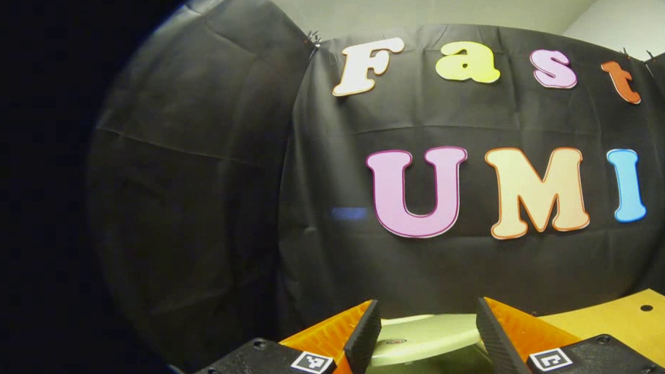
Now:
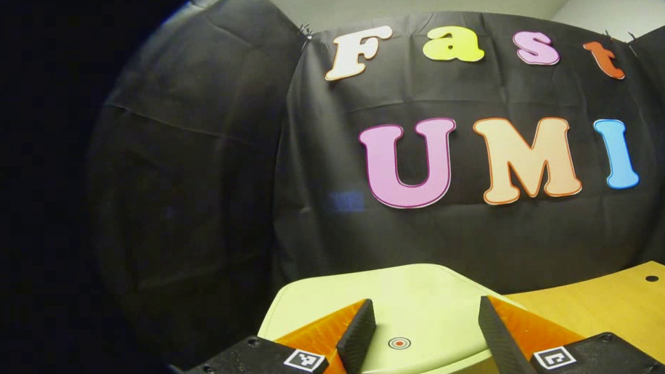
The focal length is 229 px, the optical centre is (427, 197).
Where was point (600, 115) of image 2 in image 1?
[613, 145]
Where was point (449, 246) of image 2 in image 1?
[454, 276]
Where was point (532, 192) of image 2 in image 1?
[540, 227]
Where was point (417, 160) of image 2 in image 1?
[426, 190]
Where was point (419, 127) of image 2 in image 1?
[429, 155]
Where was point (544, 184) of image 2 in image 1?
[553, 218]
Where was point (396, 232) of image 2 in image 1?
[400, 260]
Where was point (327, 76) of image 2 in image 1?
[335, 91]
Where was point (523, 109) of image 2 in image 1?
[536, 137]
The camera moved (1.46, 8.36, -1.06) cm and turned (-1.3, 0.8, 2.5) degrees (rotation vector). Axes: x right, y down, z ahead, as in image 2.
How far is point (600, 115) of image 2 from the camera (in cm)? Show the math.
Same point in image 1: (613, 145)
Lens distortion: too large to triangulate
Depth ≈ 59.8 cm
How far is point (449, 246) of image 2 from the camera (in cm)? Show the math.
Same point in image 1: (454, 276)
Lens distortion: too large to triangulate
Depth ≈ 65.6 cm
